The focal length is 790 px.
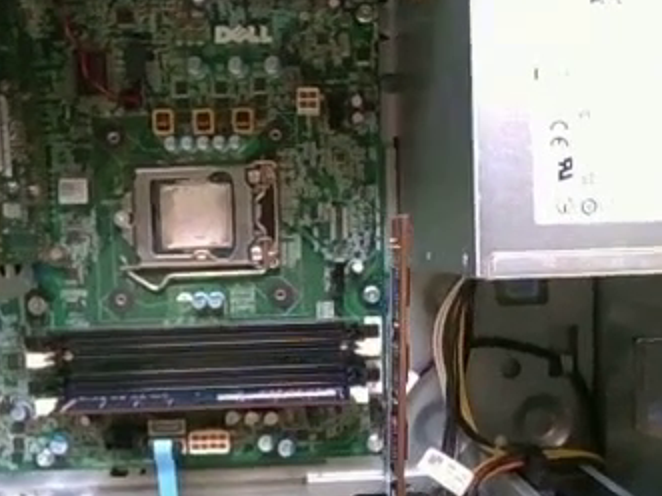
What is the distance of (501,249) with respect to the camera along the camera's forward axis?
0.239m

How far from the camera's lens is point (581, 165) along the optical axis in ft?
0.789

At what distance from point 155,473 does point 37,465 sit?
2.18 inches

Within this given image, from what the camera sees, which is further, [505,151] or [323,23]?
[323,23]

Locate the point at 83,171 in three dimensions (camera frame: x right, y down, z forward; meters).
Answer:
(-0.115, -0.035, 0.371)

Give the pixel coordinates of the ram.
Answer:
(399,359)

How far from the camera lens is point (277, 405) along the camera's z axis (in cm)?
35.1

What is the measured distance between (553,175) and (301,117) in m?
0.164

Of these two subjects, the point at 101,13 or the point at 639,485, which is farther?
the point at 101,13

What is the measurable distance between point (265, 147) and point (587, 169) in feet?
0.572

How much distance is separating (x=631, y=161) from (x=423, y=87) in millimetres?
105

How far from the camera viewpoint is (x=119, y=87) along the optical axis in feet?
1.217

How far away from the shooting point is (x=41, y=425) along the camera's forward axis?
1.207 ft

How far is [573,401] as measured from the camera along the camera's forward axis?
39.5cm

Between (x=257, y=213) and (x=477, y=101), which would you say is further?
(x=257, y=213)

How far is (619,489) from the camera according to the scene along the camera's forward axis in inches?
12.38

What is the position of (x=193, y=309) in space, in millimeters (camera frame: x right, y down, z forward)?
(-65, 29, 373)

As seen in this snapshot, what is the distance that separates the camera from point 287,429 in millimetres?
369
